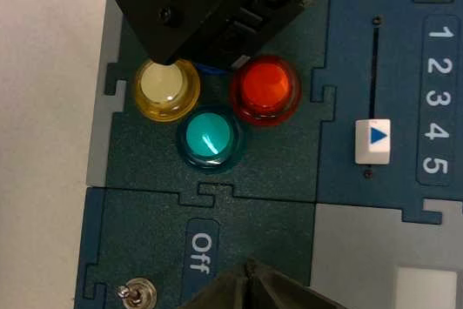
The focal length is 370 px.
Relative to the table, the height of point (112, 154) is 8.3 cm.
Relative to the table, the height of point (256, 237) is 8.3 cm.
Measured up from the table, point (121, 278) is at 8.3 cm.
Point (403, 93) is 8.3 cm above the table.
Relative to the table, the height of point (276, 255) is 8.3 cm.
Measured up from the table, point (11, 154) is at 0.0 cm.
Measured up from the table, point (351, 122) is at 8.3 cm.
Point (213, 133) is 9.1 cm above the table.
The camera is 24.9 cm above the table.
